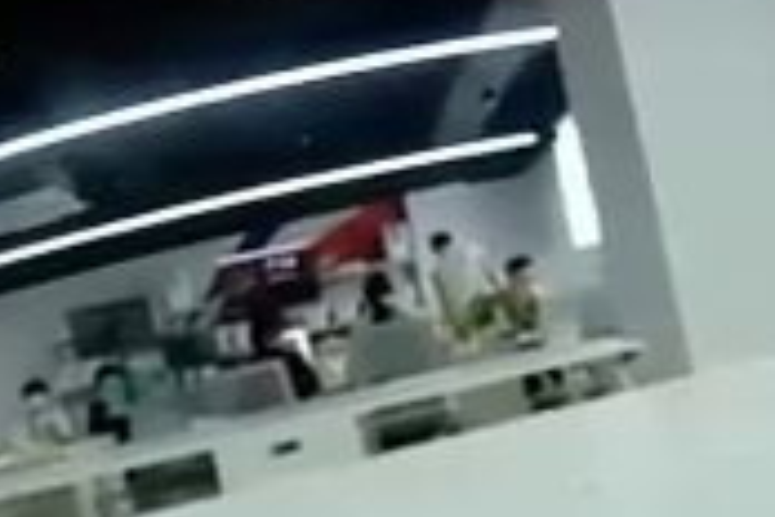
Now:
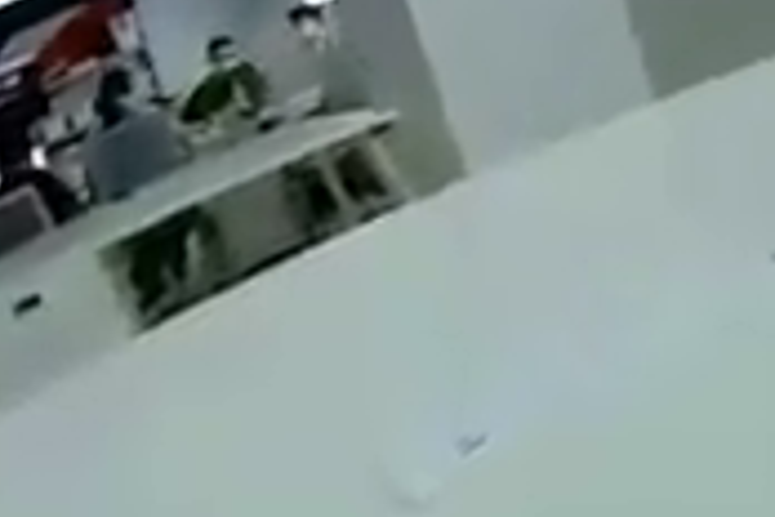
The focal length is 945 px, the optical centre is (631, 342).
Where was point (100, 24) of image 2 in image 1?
[373, 229]
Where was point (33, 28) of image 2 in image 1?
[310, 219]
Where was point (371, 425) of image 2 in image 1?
[587, 471]
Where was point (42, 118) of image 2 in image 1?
[307, 304]
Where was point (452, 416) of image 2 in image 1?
[642, 466]
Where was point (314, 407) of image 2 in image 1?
[548, 467]
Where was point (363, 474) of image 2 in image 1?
[576, 487]
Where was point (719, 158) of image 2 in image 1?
out of view
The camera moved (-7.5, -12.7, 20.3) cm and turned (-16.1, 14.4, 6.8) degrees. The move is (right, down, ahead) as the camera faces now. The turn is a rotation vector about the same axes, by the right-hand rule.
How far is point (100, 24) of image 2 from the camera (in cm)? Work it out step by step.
In image 1: (373, 229)
Lens distortion: too large to triangulate
Depth by eye: about 391.5 cm
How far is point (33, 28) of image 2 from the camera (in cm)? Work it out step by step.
In image 1: (310, 219)
Lens distortion: too large to triangulate
Depth by eye: about 376.8 cm
